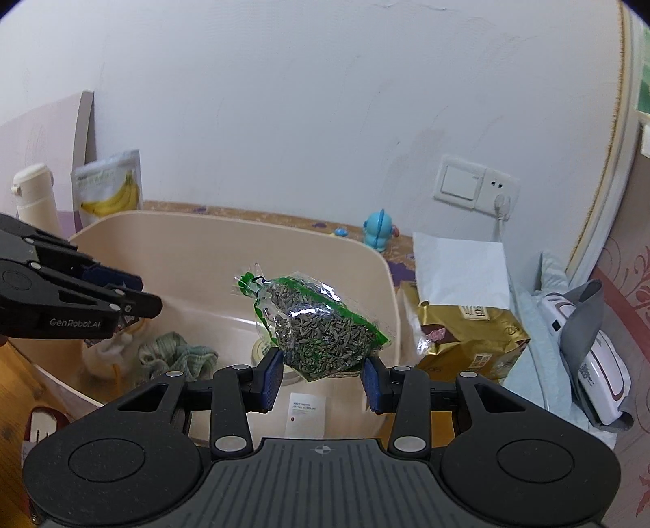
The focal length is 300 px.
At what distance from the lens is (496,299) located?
0.991 ft

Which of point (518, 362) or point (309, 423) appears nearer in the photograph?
point (309, 423)

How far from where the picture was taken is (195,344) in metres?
0.294

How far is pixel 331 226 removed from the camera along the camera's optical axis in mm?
576

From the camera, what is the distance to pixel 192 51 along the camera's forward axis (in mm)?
419

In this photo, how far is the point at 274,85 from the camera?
1.500ft

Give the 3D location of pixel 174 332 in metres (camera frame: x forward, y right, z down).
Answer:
(0.273, -0.145, 0.046)

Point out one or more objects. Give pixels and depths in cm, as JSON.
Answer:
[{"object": "tub", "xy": [203, 248], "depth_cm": 29.4}, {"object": "green cloth", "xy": [179, 353], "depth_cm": 25.6}, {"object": "gold packet", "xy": [467, 337], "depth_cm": 26.1}]

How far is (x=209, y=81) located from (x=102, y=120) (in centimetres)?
31.2

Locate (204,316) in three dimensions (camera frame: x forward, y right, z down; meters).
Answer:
(0.328, -0.132, 0.034)

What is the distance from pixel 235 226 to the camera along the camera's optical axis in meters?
0.278

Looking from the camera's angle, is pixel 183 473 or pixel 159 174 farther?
pixel 159 174

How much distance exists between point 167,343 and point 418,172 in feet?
1.625

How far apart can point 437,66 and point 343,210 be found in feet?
1.116

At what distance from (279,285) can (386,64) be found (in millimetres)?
491

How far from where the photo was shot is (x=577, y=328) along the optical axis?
33.4 cm

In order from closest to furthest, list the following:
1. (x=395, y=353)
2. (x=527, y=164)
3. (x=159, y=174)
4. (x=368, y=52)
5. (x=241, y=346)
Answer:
(x=395, y=353)
(x=241, y=346)
(x=368, y=52)
(x=527, y=164)
(x=159, y=174)

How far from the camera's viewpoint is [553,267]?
21.43 inches
